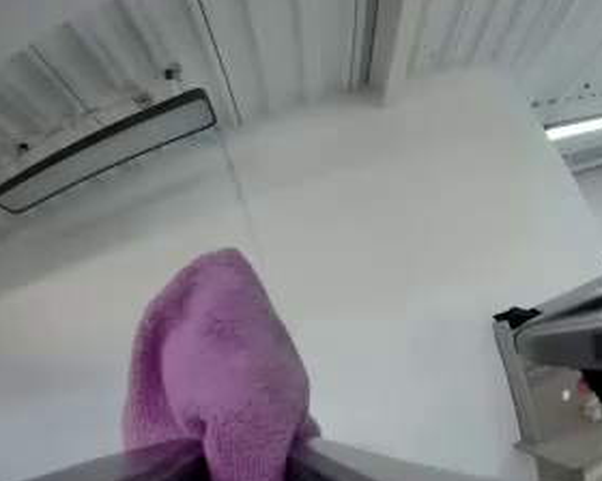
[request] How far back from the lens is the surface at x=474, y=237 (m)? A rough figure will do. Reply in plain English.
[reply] The surface at x=474, y=237 sits about 1.6 m away.
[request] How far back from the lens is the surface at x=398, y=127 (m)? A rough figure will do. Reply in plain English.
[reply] The surface at x=398, y=127 sits about 1.9 m away.
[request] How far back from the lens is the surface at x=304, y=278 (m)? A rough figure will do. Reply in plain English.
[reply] The surface at x=304, y=278 sits about 1.6 m away.
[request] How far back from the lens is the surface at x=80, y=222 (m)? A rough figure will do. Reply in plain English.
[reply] The surface at x=80, y=222 sits about 1.8 m away.
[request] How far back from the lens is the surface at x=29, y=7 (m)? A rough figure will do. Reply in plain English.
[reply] The surface at x=29, y=7 sits about 0.7 m away.
